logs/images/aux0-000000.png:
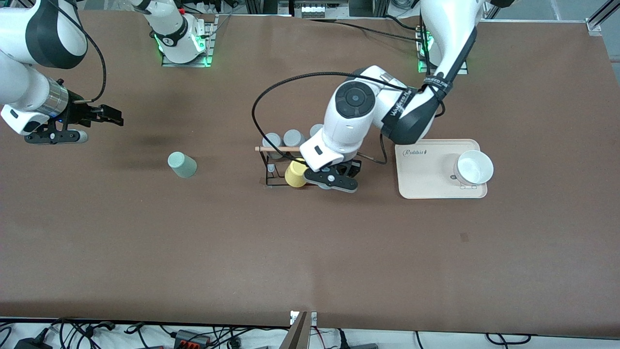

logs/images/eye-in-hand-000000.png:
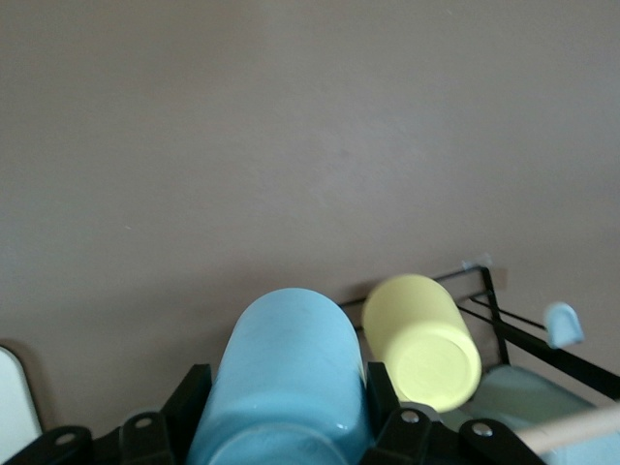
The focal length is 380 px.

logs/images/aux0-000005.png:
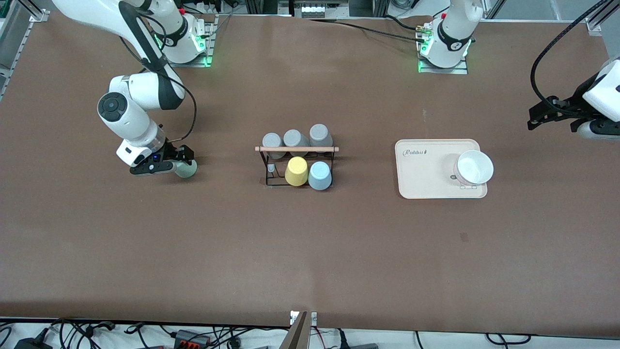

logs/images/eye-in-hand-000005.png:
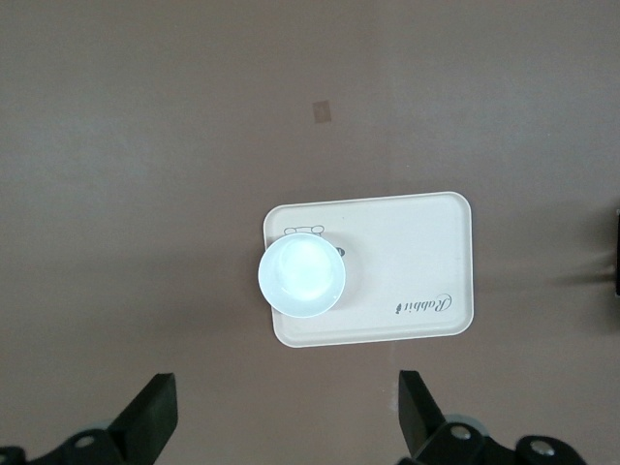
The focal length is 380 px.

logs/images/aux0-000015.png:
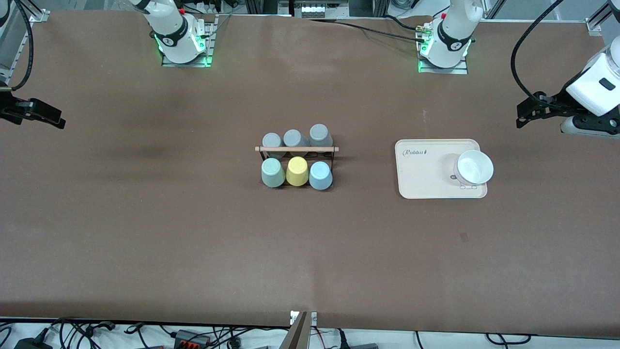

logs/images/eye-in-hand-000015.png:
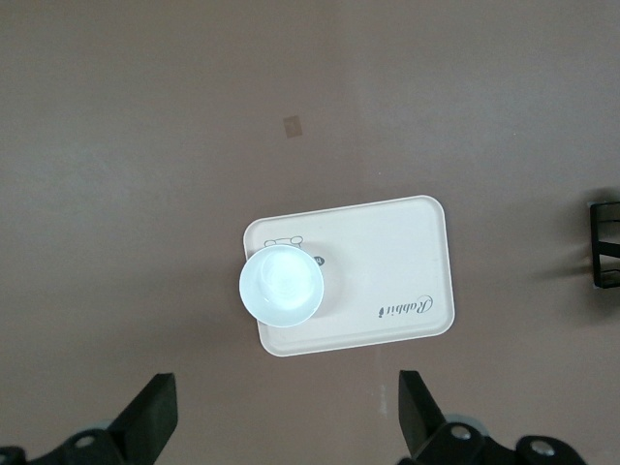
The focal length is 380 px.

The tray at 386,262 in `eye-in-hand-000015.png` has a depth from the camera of 57.7 cm.
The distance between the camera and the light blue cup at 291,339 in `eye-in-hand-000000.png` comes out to 14.5 cm.
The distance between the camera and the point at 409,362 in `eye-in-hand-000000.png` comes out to 21.9 cm.
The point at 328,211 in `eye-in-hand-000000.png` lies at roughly 37.1 cm from the camera.
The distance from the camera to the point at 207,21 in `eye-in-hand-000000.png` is 35.3 cm.
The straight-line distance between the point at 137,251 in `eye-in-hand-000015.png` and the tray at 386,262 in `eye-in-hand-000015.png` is 38.6 cm.
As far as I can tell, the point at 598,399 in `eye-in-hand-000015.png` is 59.9 cm from the camera.
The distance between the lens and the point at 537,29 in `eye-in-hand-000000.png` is 38.0 cm.
